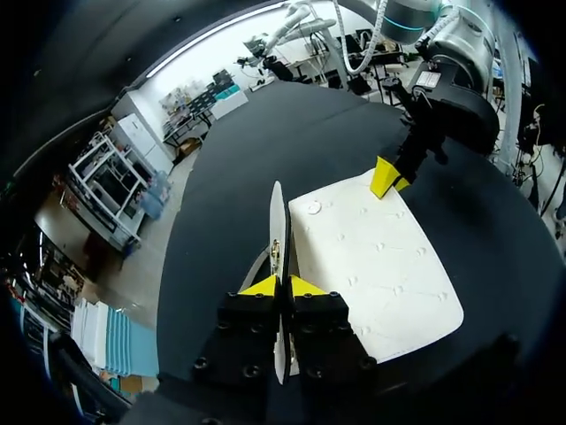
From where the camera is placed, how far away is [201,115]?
4.348 meters

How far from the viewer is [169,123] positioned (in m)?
4.358

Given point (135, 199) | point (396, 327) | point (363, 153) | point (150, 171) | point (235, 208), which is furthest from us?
point (150, 171)

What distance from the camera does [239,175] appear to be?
0.483 meters

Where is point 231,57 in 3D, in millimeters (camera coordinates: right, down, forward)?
(-1418, -4249, 3719)

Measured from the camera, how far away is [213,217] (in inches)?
16.08

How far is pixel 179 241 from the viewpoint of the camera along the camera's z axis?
41.1 cm

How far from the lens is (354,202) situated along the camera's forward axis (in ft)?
0.661

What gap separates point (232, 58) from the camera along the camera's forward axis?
12.330 feet

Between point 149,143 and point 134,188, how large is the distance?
5.274 ft

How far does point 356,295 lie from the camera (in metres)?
0.140

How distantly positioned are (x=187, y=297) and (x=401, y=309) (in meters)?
0.329

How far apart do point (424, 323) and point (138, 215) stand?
4277 millimetres

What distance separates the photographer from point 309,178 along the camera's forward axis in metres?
0.348

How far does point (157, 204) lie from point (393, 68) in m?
4.284

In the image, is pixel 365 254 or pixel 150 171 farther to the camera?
pixel 150 171

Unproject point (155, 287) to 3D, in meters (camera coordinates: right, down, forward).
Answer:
(-1.453, 0.865, 1.644)

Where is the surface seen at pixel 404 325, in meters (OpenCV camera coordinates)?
(0.096, 0.090, 0.104)

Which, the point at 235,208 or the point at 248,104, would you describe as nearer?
the point at 235,208

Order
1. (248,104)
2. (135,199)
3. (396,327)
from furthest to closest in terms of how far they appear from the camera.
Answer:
(135,199) > (248,104) > (396,327)

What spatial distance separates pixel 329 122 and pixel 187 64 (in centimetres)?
568.2

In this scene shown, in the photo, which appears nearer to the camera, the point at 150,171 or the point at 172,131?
the point at 150,171

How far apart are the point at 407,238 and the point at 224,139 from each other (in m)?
0.869
